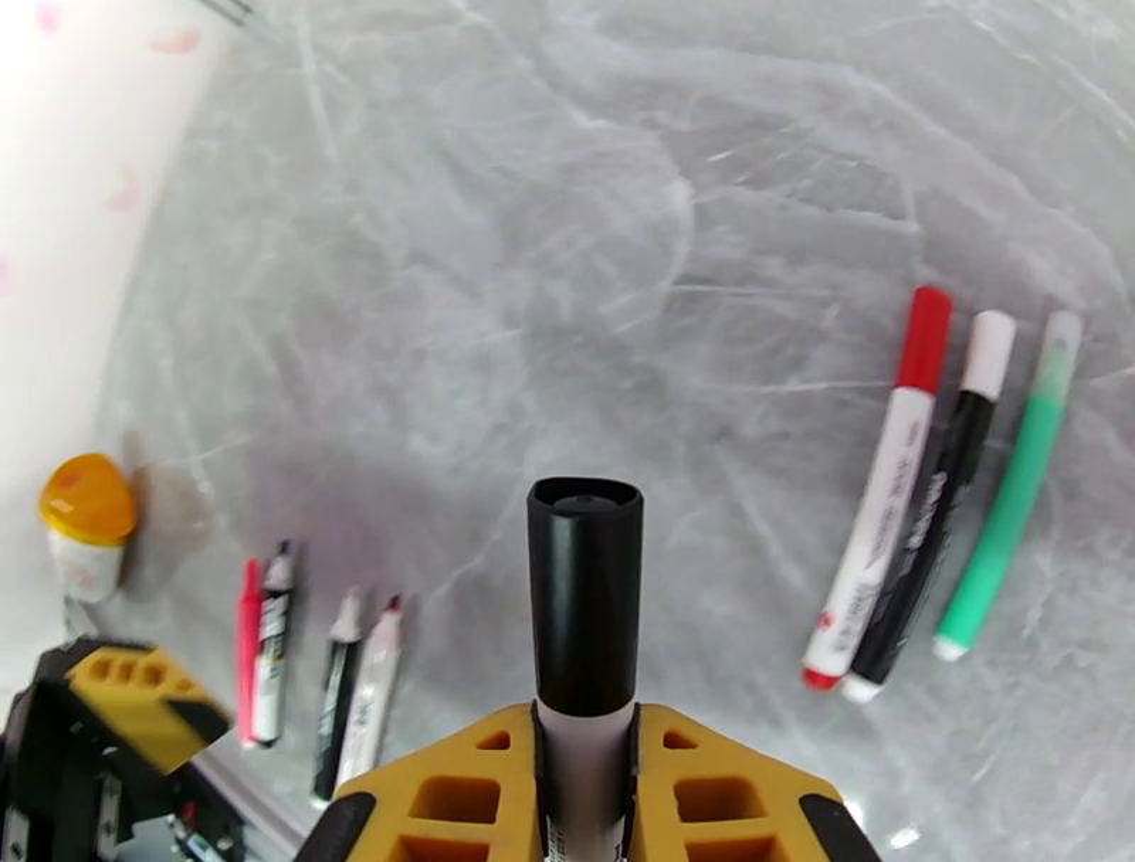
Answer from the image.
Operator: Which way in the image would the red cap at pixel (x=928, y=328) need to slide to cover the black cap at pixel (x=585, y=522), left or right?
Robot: Left.
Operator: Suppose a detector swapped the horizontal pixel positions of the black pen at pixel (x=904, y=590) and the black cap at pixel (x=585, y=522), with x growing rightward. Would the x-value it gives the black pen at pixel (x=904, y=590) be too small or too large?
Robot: Too small.
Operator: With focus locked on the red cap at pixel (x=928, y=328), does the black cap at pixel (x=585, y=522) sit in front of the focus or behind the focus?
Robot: In front of the focus.
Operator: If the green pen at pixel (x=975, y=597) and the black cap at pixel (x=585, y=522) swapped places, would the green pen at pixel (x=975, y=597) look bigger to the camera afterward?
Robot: Yes.
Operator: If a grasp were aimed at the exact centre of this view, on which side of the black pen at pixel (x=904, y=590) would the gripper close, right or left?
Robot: Left.
